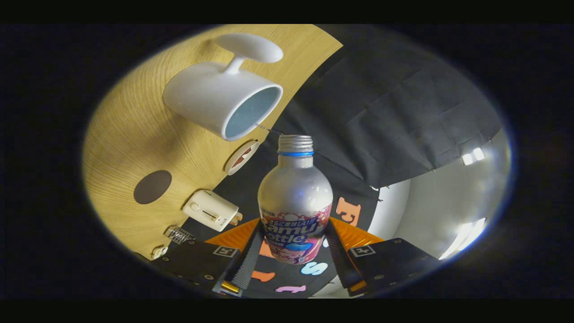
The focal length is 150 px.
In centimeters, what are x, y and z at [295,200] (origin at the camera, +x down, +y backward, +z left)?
(2.6, -9.9, -0.3)

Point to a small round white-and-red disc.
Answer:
(242, 158)

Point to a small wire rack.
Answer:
[179, 234]

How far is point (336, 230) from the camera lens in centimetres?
10.9

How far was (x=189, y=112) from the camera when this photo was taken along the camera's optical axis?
0.294 feet

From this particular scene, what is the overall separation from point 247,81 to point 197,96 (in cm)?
4.0

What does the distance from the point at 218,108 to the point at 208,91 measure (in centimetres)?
1.9

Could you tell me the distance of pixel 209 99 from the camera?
0.260 feet

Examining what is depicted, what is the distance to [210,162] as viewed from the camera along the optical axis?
358 mm

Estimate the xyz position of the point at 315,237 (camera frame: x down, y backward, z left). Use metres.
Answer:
(0.072, -0.115, -0.021)

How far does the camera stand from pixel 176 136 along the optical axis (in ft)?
0.503

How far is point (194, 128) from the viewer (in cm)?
18.3

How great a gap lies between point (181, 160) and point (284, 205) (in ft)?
0.735

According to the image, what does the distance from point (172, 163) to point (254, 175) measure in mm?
580

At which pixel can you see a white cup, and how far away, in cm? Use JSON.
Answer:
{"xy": [219, 96], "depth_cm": 7.9}

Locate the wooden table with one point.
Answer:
(130, 134)

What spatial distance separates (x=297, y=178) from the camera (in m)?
0.104

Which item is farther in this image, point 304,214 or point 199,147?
point 199,147

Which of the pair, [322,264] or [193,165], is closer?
[193,165]

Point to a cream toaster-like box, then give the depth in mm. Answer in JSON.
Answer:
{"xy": [210, 210], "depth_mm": 386}

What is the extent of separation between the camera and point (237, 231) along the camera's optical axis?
0.109 m

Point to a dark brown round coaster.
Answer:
(152,186)

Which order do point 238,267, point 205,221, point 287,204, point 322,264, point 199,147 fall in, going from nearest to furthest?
point 238,267
point 287,204
point 199,147
point 205,221
point 322,264
